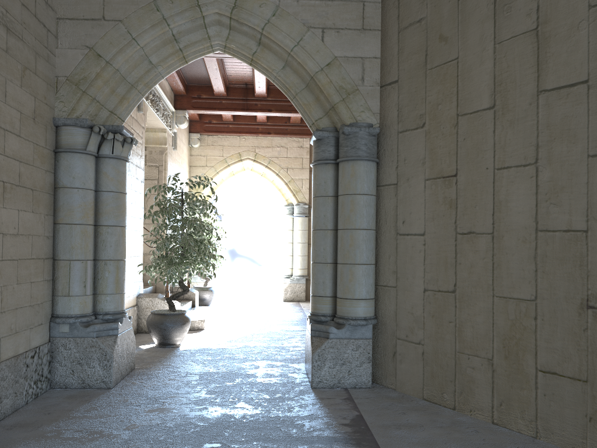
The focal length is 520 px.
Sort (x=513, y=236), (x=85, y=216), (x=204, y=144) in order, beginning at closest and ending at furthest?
(x=513, y=236), (x=85, y=216), (x=204, y=144)

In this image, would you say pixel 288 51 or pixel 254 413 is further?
pixel 288 51

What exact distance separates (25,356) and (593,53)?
3.31m

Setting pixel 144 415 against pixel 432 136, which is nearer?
pixel 144 415

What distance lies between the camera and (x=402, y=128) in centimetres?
337

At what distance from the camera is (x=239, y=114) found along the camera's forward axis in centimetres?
770

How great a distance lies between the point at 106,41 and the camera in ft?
11.0

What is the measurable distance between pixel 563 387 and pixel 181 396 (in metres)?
2.12

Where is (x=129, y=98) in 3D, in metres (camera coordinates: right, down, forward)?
(-1.15, -1.02, 3.53)

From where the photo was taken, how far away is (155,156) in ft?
23.2

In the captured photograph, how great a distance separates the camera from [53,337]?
330 cm

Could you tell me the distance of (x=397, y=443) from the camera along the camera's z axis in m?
2.45

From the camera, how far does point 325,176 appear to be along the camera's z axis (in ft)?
11.8

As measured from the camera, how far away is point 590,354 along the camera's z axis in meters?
2.32

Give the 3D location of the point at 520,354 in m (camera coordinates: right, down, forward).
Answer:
(1.12, 0.54, 2.62)

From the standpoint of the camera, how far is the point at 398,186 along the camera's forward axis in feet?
11.1

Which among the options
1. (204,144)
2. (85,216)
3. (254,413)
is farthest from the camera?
(204,144)

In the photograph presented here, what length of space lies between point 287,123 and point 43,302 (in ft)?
21.5

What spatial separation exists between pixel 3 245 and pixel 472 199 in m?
2.54

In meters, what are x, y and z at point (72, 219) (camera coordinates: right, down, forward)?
(-1.45, -0.18, 3.31)

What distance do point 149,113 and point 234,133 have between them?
2928 millimetres

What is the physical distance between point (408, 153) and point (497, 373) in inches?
56.8

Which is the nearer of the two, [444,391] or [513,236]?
[513,236]
